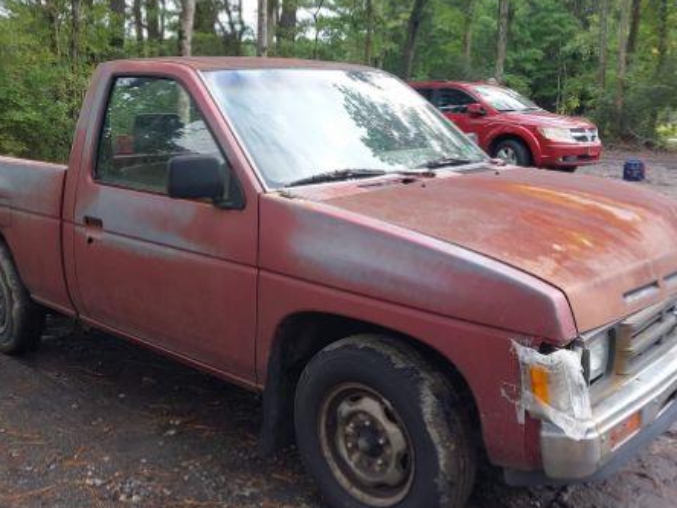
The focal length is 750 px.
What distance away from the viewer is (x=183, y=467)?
355 centimetres

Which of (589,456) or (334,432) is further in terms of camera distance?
(334,432)

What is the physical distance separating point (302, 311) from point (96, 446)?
1.48 metres

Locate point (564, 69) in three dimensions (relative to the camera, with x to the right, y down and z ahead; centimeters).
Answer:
(1065, -870, 3529)

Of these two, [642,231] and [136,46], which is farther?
[136,46]

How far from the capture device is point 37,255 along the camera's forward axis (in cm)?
442

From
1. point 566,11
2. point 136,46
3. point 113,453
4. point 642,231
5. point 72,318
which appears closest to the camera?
point 642,231

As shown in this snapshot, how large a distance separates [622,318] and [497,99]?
1201 centimetres

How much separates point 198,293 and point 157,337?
50cm

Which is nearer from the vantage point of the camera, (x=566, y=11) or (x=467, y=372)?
(x=467, y=372)

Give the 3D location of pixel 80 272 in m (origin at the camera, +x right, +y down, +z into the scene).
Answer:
(-1.43, 0.10, 4.08)

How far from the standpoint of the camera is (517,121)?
13246 mm

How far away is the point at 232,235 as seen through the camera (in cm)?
323

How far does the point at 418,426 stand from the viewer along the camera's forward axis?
2.76m

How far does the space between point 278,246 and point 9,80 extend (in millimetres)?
13001

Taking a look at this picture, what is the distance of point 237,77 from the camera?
12.1 ft

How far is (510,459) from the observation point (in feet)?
8.59

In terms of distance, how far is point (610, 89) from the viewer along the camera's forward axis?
22.5 meters

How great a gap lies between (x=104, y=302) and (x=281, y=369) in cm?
130

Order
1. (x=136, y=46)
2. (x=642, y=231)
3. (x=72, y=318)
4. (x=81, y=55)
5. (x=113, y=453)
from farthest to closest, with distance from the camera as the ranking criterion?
1. (x=136, y=46)
2. (x=81, y=55)
3. (x=72, y=318)
4. (x=113, y=453)
5. (x=642, y=231)

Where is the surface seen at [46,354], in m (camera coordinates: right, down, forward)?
(-1.99, 0.69, 5.05)

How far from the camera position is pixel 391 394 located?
2.81 meters

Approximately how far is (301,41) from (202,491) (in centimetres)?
2303
